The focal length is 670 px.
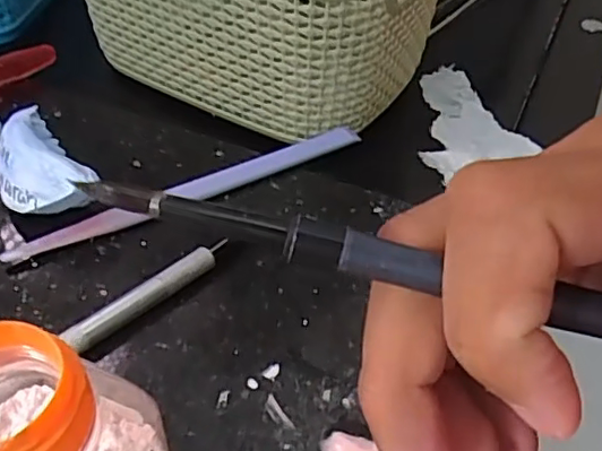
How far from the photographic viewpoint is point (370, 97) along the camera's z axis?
0.287m

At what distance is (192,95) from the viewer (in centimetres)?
31.0

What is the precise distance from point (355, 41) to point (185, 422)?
154 millimetres

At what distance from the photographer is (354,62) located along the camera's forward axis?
0.265 metres

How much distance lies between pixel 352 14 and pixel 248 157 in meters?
0.067

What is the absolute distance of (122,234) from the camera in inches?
9.13

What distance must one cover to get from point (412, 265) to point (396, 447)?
3.4cm

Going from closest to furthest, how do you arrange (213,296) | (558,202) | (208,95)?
(558,202) → (213,296) → (208,95)

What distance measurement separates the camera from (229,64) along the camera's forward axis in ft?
0.928

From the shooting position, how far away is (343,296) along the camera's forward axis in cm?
21.6

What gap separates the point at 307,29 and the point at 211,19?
4.6 cm

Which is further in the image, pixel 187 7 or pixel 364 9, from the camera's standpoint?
pixel 187 7

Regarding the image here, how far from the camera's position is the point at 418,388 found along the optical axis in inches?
4.90

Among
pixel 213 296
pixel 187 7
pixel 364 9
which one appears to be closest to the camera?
pixel 213 296

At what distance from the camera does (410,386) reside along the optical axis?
0.408 feet

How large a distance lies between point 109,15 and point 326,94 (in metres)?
0.115

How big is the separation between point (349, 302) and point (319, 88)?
0.321ft

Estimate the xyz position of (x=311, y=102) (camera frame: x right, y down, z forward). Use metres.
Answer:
(0.004, -0.051, 0.276)

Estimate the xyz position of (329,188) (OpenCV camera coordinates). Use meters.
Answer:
(0.011, -0.014, 0.252)

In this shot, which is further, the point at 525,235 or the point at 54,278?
the point at 54,278

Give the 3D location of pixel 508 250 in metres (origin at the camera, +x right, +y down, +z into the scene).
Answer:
(0.032, 0.004, 0.103)

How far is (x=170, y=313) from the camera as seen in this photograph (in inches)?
8.22

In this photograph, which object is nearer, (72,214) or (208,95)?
(72,214)
